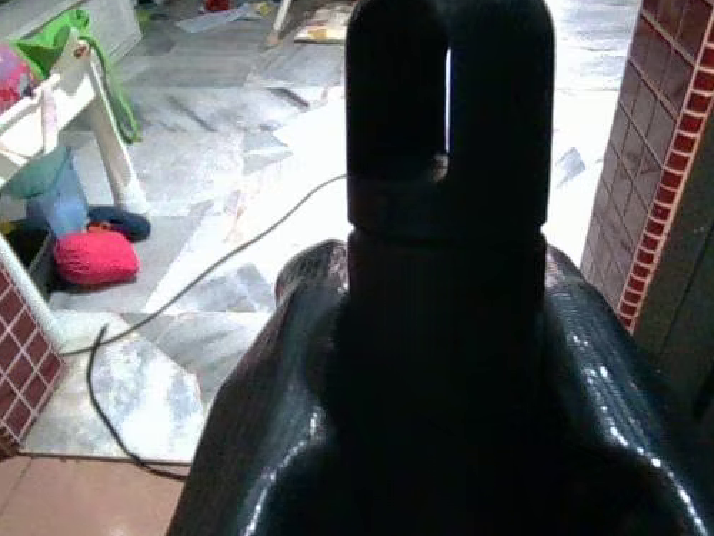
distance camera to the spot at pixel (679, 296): 61.3 centimetres
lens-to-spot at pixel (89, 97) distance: 115.9 centimetres
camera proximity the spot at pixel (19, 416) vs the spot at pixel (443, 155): the spot at pixel (443, 155)
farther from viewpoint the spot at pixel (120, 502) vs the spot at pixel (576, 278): the spot at pixel (120, 502)
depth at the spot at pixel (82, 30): 112.5 centimetres
